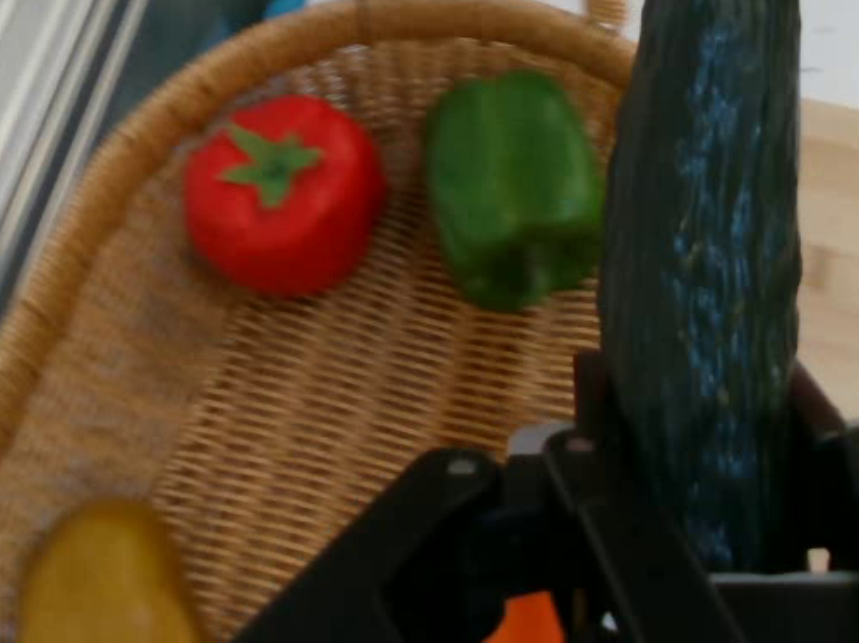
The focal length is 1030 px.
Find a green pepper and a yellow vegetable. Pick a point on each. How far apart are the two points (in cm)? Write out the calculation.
Green pepper: at (515, 191), depth ≈ 36.9 cm
Yellow vegetable: at (107, 575), depth ≈ 33.6 cm
Gap across the image ≈ 18.1 cm
Depth gap = 36.9 - 33.6 = 3.3 cm
Total distance = √(gap across the image² + depth gap²) = √(18.1² + 3.3²) = 18.4 cm
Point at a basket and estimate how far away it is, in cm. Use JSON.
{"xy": [170, 388], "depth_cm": 41.4}
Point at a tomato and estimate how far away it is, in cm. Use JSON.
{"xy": [282, 194], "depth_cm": 37.7}
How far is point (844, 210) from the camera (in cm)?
43.9
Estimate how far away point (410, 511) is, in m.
0.124
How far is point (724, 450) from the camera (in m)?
0.148
